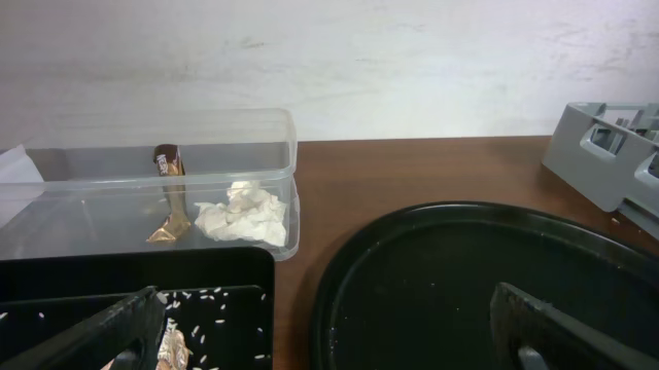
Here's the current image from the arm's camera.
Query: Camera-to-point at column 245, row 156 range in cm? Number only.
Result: 51.0
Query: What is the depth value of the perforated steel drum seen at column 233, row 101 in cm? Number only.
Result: No perforated steel drum in this image
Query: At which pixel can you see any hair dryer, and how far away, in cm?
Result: Hair dryer not found
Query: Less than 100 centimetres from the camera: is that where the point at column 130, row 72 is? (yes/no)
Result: Yes
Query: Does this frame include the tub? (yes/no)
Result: Yes
